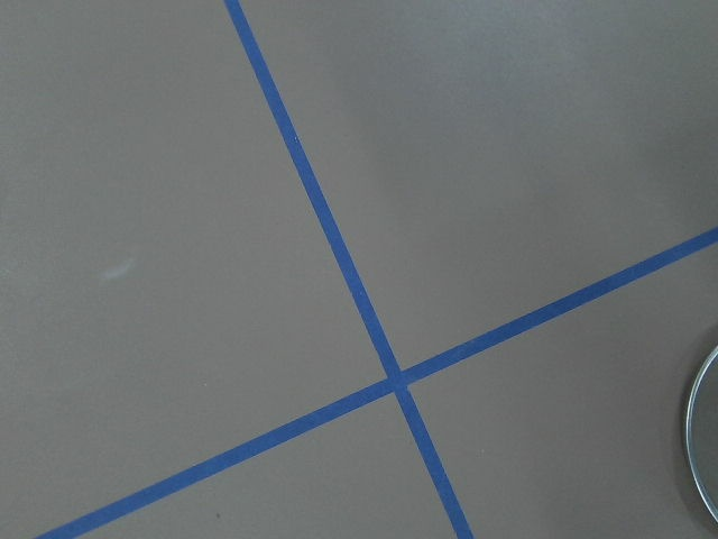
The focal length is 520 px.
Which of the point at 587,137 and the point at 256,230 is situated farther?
the point at 587,137

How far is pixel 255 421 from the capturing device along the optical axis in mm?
347

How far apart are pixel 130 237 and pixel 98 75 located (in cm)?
12.3

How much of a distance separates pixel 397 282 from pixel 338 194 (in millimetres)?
76

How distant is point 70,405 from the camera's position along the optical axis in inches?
13.48

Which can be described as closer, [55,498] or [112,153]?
[55,498]

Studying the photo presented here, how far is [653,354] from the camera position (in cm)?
37.1

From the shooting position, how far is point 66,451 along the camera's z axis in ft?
1.109

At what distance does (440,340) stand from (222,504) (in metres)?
0.180

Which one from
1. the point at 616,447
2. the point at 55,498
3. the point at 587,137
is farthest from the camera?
the point at 587,137

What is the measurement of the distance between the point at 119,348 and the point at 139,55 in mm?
211

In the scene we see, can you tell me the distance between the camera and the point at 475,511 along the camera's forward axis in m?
0.348

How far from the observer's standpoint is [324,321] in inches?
14.16

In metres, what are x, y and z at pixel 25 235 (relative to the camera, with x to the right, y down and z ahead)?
(-0.229, -0.025, 0.356)

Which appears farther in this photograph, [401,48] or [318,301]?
[401,48]

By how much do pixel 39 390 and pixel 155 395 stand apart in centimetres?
7.5

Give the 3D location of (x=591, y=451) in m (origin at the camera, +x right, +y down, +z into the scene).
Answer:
(0.160, 0.124, 0.359)

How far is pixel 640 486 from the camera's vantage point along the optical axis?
357 mm

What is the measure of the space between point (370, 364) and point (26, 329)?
0.232 metres

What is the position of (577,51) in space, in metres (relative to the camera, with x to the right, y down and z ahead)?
(0.168, -0.170, 0.401)

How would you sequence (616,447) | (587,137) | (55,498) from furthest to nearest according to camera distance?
(587,137) → (616,447) → (55,498)

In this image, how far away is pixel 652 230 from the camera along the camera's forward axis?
384mm

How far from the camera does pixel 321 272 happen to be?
14.34 inches
